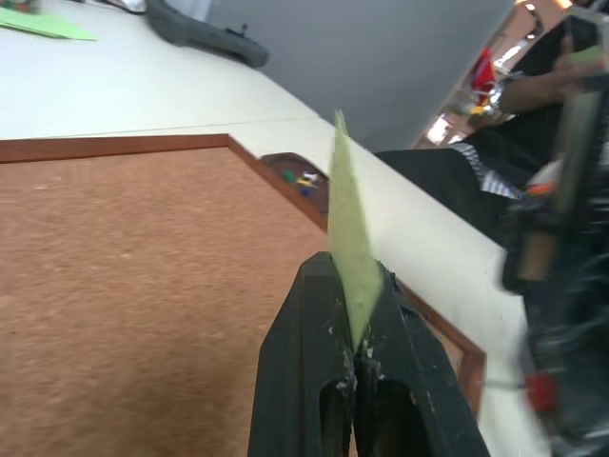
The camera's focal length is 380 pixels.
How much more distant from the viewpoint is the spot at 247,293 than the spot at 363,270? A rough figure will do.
5 in
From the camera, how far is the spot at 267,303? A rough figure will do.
8 in
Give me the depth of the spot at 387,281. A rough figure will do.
3 in
